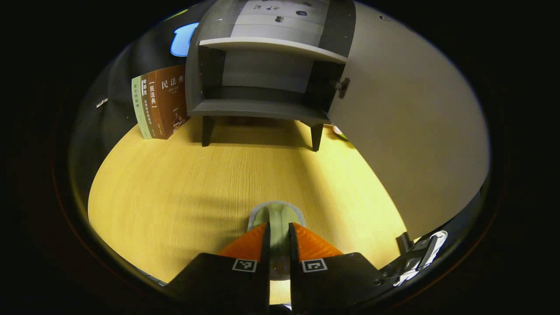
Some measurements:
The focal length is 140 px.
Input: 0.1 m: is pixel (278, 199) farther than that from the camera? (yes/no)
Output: Yes
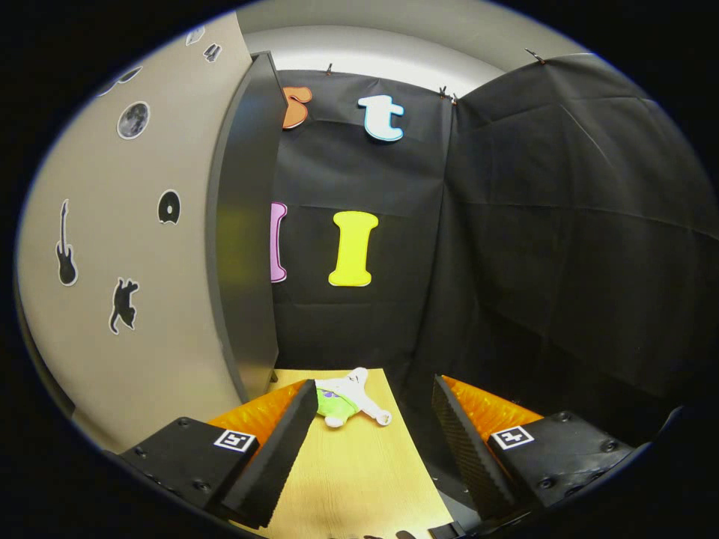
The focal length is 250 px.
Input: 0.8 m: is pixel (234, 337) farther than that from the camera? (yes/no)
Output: No
